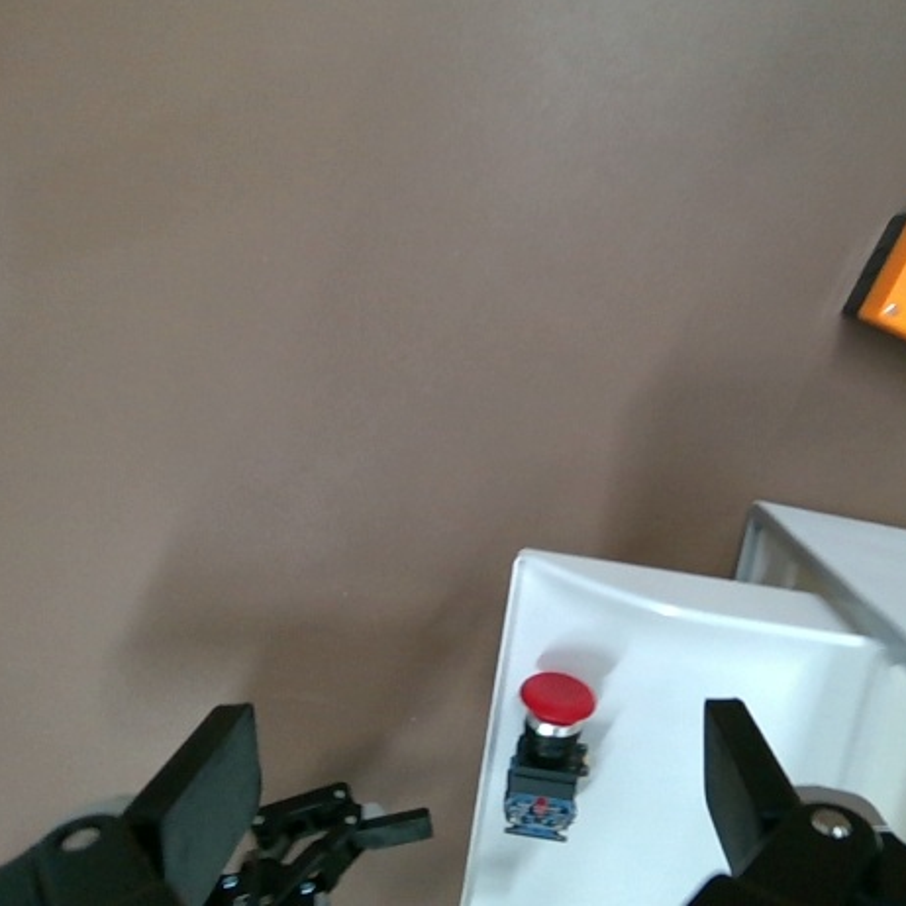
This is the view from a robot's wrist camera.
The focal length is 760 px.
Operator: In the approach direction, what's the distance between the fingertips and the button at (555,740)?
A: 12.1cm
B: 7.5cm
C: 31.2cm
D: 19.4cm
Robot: D
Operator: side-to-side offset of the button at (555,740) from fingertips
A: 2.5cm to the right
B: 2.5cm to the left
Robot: A
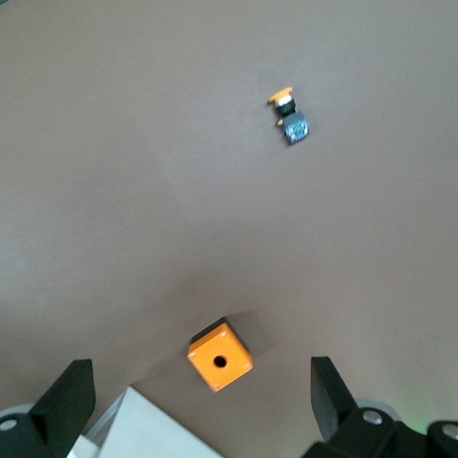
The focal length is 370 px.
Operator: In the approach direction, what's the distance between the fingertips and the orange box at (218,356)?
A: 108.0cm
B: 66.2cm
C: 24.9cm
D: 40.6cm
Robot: D
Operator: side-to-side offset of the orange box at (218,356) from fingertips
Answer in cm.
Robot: 0.3cm to the right
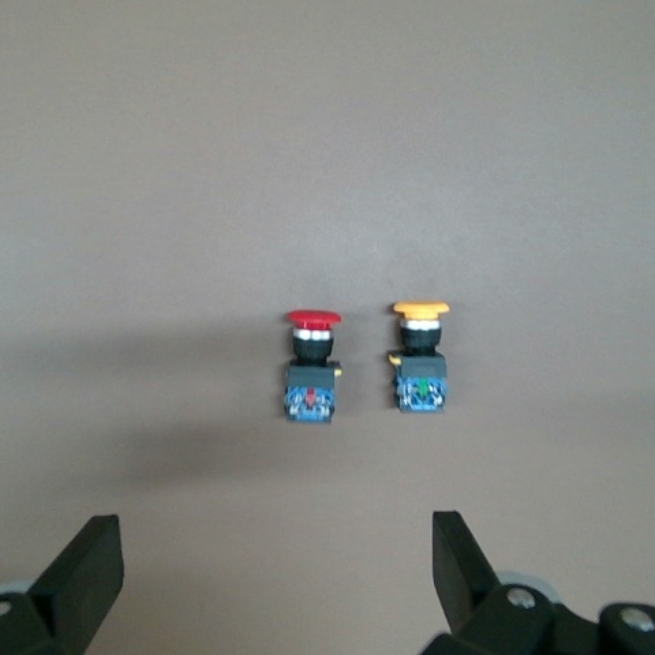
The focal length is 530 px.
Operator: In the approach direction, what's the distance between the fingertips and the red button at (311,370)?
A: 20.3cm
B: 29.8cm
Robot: A
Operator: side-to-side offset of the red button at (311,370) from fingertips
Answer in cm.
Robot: 1.3cm to the right
